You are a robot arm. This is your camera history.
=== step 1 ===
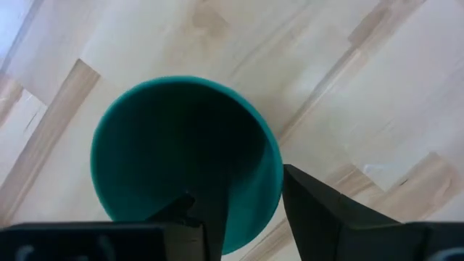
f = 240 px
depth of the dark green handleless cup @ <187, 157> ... 17 centimeters.
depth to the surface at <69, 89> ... 20 centimeters.
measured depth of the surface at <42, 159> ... 21 centimeters.
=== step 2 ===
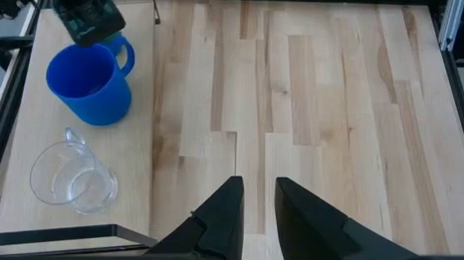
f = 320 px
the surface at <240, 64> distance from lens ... 57 centimeters.
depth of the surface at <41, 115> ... 47 centimeters.
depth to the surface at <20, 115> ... 47 centimeters.
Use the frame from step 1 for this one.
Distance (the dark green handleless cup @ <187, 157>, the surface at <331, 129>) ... 11 centimeters.
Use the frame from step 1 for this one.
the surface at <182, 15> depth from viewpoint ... 18 centimeters.
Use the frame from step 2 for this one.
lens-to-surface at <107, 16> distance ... 32 centimeters.
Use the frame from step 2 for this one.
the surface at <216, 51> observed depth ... 58 centimeters.
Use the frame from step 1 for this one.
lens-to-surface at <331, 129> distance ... 19 centimeters.
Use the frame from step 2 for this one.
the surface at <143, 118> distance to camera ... 47 centimeters.
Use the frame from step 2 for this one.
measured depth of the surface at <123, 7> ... 56 centimeters.
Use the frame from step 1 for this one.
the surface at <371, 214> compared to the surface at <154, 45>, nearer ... The surface at <371, 214>.
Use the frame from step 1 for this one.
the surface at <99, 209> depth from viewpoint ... 22 centimeters.
